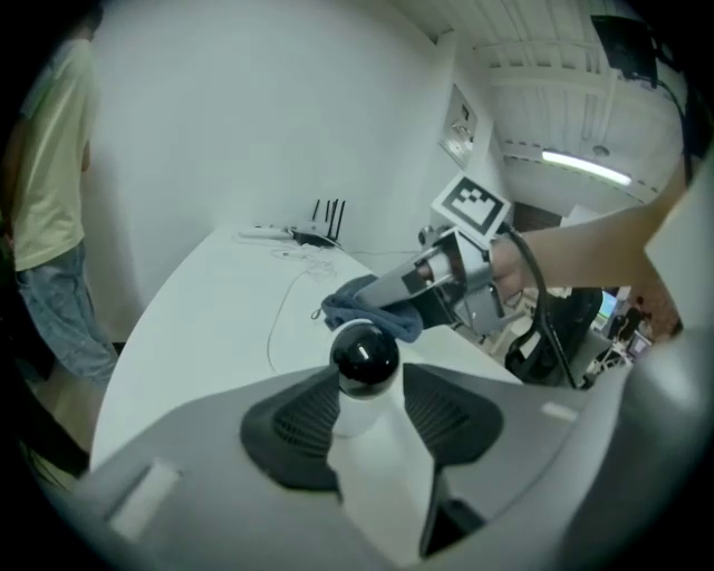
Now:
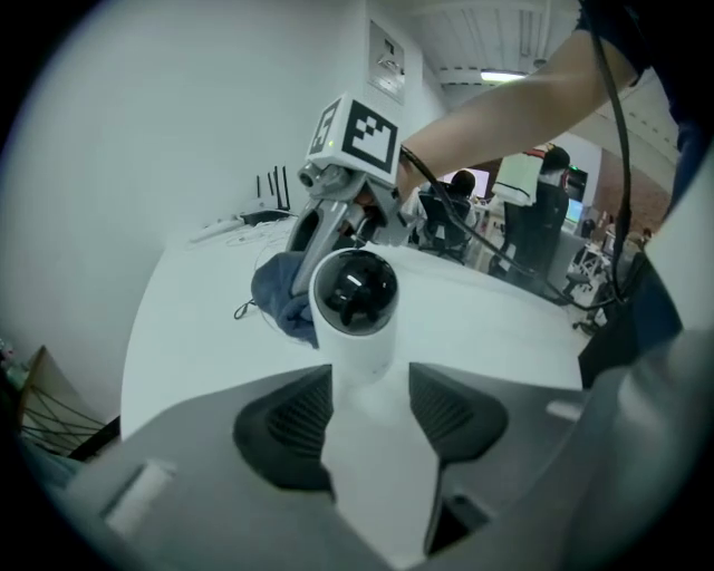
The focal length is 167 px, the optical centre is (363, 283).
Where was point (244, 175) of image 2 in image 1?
[307, 196]
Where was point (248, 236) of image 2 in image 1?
[292, 254]
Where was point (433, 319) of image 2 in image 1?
hidden
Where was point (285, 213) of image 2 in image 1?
[331, 243]
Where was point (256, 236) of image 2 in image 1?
[299, 256]
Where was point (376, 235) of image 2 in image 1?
moved
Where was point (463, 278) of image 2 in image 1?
[476, 363]
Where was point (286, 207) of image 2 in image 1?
[333, 238]
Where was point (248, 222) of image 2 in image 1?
[296, 239]
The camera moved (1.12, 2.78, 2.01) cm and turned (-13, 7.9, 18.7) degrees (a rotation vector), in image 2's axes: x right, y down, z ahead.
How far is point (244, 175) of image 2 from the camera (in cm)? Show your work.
Same point in image 1: (307, 196)
Lens distortion: too large to triangulate
Depth ≈ 65.0 cm
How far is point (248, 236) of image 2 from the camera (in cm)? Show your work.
Same point in image 1: (292, 254)
Lens distortion: too large to triangulate
Depth ≈ 46.1 cm
